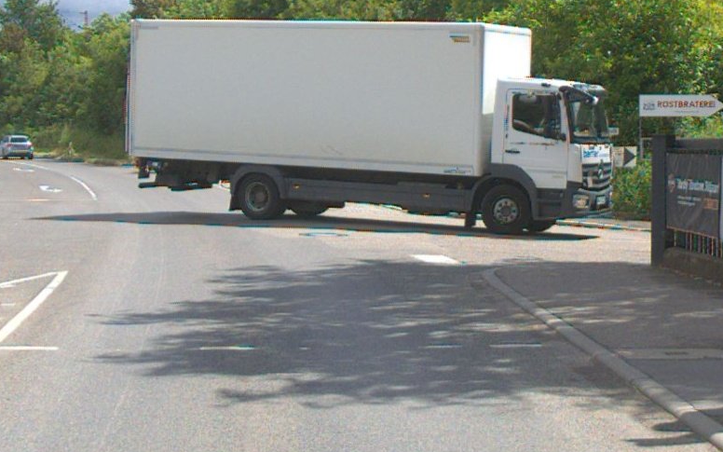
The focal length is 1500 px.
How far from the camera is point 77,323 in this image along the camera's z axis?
39.5ft

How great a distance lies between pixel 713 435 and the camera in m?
7.74

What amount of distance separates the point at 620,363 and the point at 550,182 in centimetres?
1588

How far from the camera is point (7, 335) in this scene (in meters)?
11.3

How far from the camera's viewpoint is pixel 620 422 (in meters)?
8.10

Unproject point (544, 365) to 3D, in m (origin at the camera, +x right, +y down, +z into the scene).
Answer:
(1.20, 0.87, 9.95)

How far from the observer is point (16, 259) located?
18541mm

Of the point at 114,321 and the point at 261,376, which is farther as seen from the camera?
the point at 114,321

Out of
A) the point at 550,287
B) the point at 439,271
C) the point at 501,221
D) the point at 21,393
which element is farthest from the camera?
the point at 501,221

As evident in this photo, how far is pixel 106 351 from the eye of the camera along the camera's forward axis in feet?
35.1

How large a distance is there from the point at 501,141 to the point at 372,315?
13569 millimetres

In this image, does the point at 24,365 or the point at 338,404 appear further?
the point at 24,365

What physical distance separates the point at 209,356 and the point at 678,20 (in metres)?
26.1

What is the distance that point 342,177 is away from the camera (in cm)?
2783

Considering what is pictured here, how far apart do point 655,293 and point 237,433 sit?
6975mm

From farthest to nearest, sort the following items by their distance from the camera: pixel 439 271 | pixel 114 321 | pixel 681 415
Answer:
1. pixel 439 271
2. pixel 114 321
3. pixel 681 415

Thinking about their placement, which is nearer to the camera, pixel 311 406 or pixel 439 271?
pixel 311 406

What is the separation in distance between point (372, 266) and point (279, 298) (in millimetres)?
3552

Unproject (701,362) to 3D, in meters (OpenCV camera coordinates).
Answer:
(2.20, 0.84, 9.83)

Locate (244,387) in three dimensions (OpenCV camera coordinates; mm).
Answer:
(-711, 930, 9177)

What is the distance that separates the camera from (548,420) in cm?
803

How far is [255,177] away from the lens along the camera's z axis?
28.0 metres

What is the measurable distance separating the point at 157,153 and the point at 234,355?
18.8 meters
